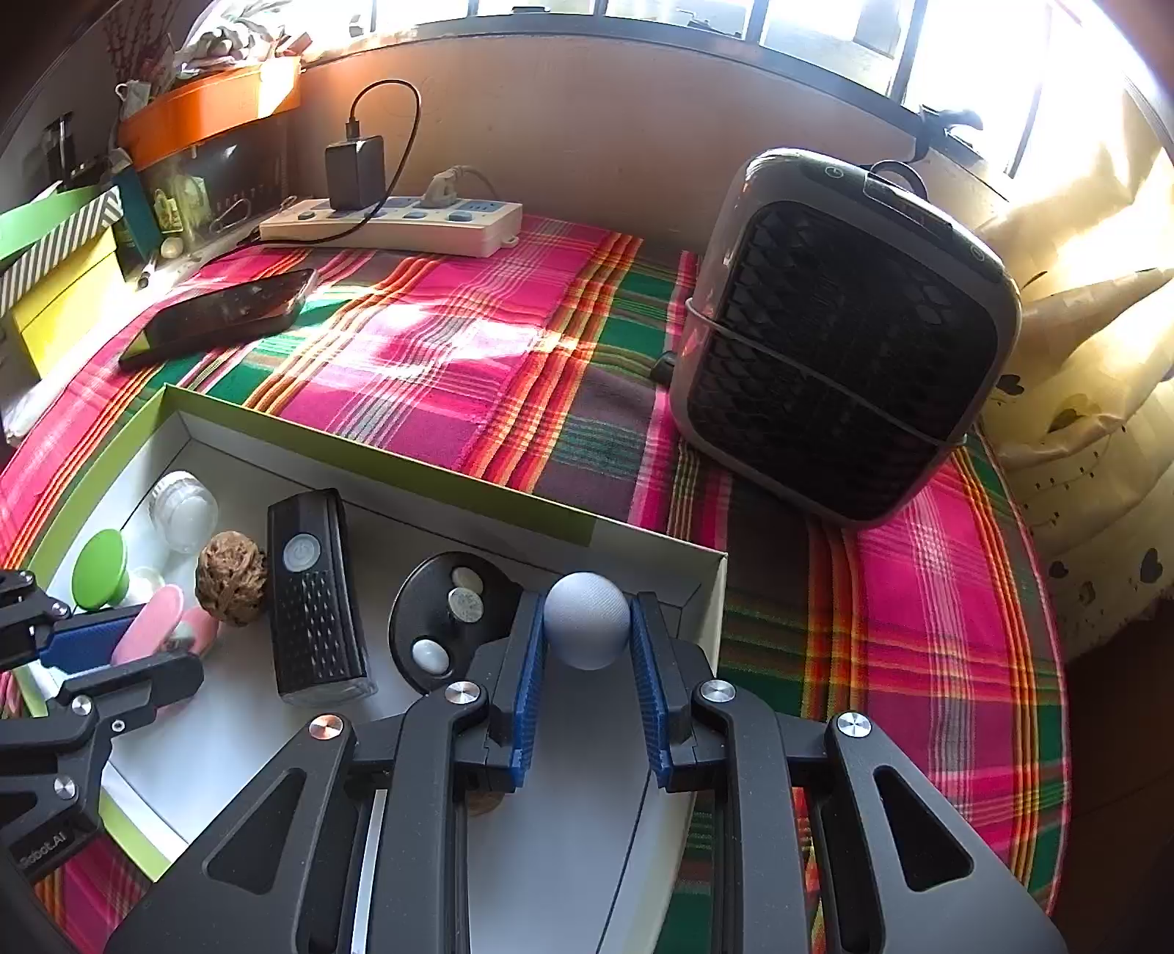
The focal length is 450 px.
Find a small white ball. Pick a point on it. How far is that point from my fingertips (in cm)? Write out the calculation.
Where the fingertips would meet: at (587, 617), depth: about 12.9 cm
Small white ball: at (585, 614), depth: about 10.8 cm
Ahead = object depth - fingertip depth = 10.8 - 12.9 = -2.1 cm
Right of the fingertips: about -0.1 cm
Down from the fingertips: about -0.7 cm
Total distance = sqrt(ahead^2 + right^2 + down^2) = sqrt((-2.1)^2 + (-0.1)^2 + (-0.7)^2) = 2.2 cm
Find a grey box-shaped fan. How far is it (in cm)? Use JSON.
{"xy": [853, 326], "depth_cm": 11.8}
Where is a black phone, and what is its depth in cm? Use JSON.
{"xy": [242, 312], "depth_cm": 21.3}
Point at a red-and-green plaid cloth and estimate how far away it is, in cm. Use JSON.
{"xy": [507, 369], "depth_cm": 21.4}
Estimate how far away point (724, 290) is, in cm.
13.6
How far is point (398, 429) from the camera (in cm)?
18.0
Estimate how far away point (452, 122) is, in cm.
34.1
